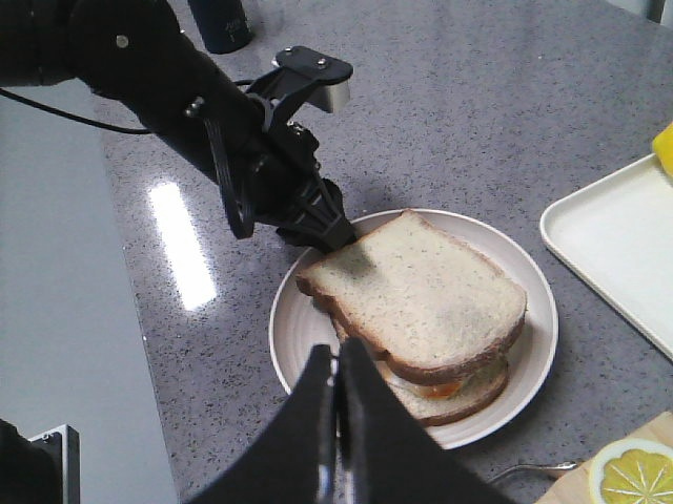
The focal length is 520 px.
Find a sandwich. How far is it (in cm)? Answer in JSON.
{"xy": [437, 312], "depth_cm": 32.6}
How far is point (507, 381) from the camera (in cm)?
33.1
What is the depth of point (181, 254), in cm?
48.2
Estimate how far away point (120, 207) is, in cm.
54.6
